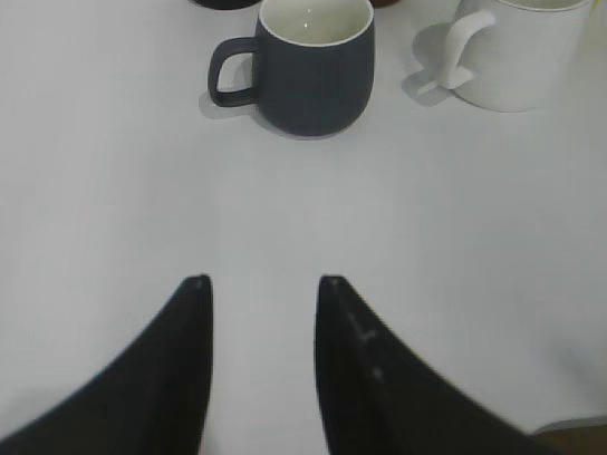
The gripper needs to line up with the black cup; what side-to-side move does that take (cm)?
3.8 cm right
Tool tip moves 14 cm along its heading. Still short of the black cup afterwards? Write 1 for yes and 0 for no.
1
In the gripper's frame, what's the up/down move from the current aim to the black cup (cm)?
1.4 cm up
